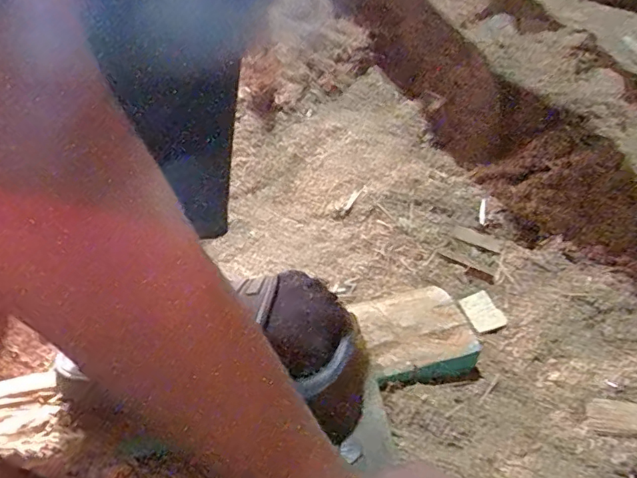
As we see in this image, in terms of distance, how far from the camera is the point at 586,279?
0.517 m

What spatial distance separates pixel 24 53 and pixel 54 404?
0.335 metres

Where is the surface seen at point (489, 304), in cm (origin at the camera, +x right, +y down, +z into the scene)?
(17.4, 6.6, 51.7)

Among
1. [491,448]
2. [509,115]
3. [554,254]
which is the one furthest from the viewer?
[509,115]

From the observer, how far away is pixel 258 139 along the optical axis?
703 millimetres

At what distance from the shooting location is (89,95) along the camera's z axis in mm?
508

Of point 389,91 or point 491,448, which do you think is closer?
point 491,448

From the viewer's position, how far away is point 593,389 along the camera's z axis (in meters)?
0.443

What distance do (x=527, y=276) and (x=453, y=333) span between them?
135 mm

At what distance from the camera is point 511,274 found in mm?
539

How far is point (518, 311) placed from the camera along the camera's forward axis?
1.658 ft

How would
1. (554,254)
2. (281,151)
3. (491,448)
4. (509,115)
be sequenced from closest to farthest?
(491,448), (554,254), (281,151), (509,115)

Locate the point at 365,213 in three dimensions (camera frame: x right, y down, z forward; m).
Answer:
(0.055, -0.029, 0.592)

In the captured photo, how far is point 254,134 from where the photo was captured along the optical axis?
705 mm

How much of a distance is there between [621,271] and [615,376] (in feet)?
0.410

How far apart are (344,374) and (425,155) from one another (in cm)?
37.1

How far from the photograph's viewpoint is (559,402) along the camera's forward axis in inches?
17.27

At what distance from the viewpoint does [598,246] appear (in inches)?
21.18

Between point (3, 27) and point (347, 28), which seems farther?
point (347, 28)

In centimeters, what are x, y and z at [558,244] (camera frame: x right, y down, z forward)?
(25.6, 0.5, 54.2)

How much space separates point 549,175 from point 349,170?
0.239 metres

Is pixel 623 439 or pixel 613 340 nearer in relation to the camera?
pixel 623 439

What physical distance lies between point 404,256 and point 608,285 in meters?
0.204
